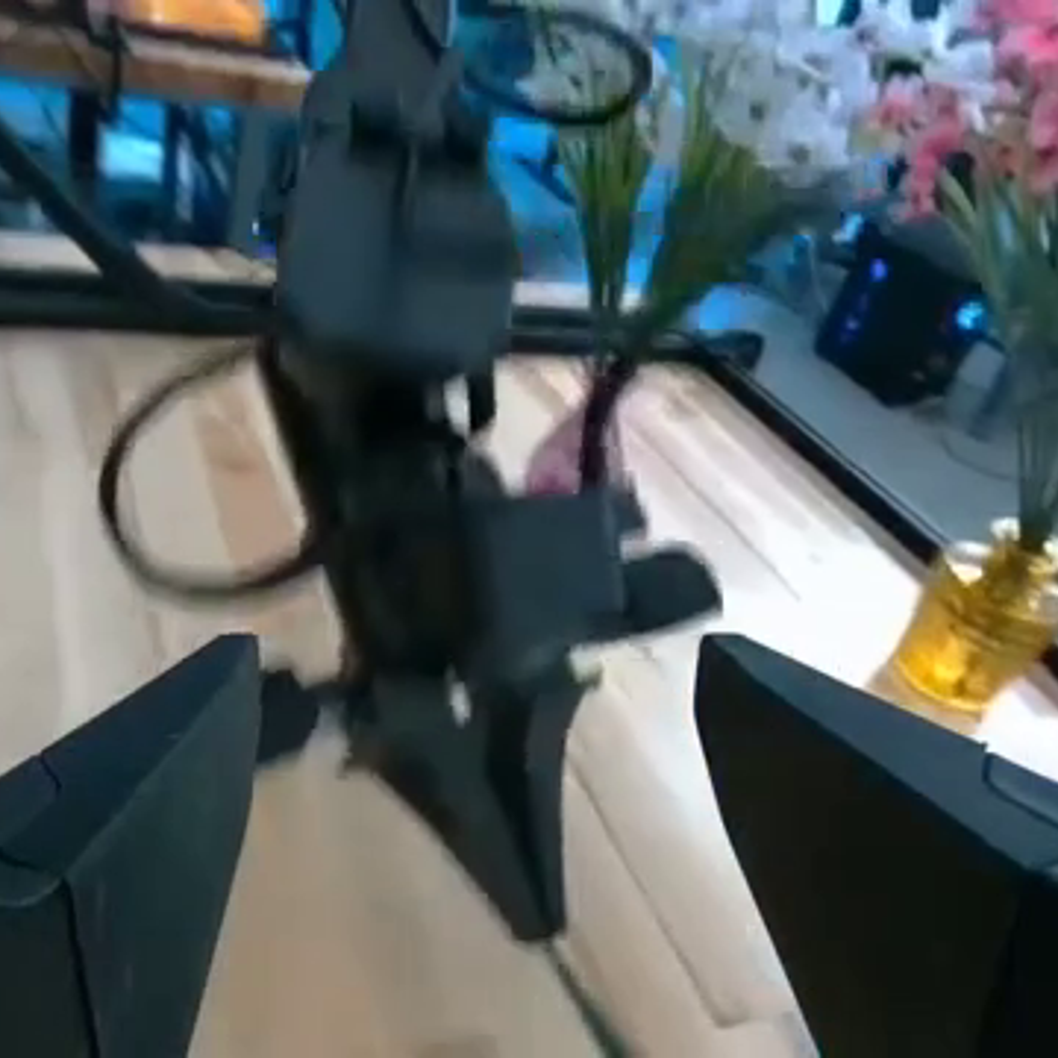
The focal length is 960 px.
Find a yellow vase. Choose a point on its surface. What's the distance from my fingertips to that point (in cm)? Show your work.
Where the fingertips would meet: pixel (506, 684), depth ≈ 10.9 cm
Yellow vase: pixel (988, 621), depth ≈ 52.7 cm
Ahead = object depth - fingertip depth = 52.7 - 10.9 = 41.8 cm
Right of the fingertips ≈ 30.9 cm
Down from the fingertips ≈ 3.7 cm
Distance = √(ahead² + right² + down²) = √(41.8² + 30.9² + 3.7²) = 52.1 cm
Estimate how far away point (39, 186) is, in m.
0.640
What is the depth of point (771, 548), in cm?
65.7
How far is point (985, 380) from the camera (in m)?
3.245
